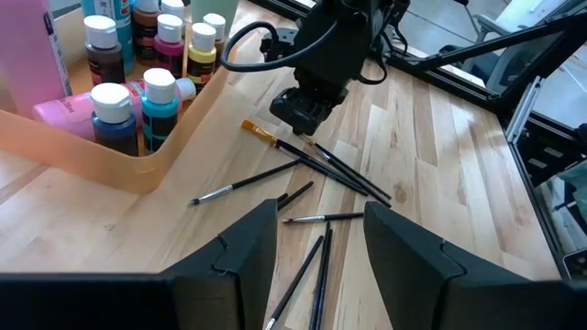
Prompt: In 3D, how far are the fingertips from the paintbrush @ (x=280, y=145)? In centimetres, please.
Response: 29.9 centimetres

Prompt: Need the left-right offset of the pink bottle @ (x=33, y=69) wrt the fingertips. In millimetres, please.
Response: Left by 247 millimetres

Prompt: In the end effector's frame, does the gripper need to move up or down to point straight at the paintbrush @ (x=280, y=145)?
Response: Down

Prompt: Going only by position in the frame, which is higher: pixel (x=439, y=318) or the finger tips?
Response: The finger tips

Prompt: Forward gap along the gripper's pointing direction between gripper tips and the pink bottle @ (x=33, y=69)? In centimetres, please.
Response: 18.2 centimetres

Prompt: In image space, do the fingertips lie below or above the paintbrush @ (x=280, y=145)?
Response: Below

